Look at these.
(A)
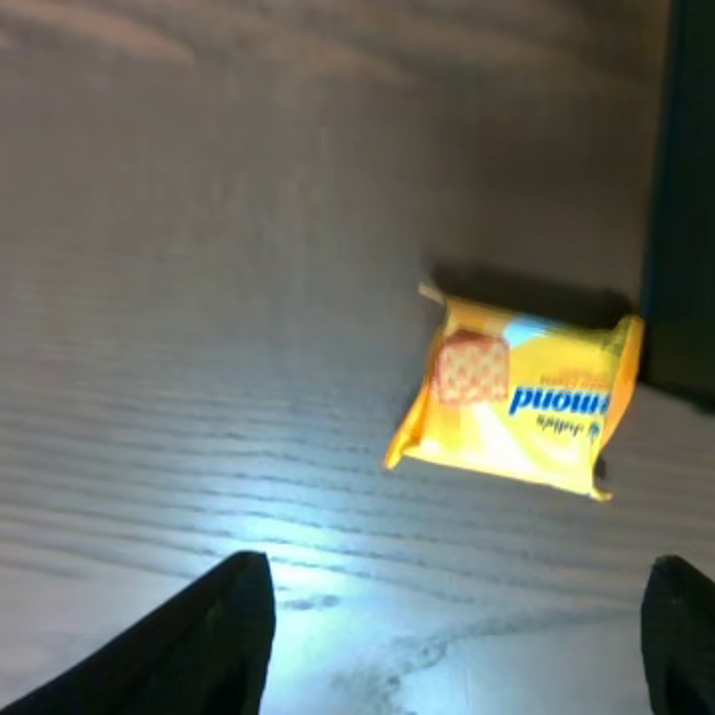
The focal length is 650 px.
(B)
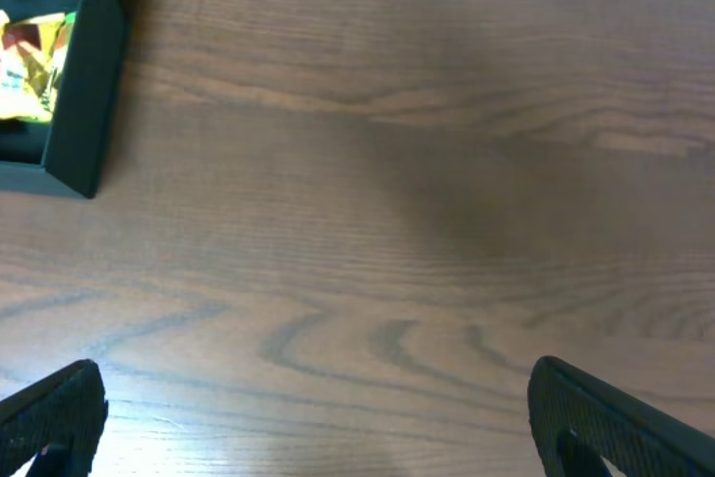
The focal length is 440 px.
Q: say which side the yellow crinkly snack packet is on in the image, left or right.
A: left
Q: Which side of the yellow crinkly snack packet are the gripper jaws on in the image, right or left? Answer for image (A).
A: left
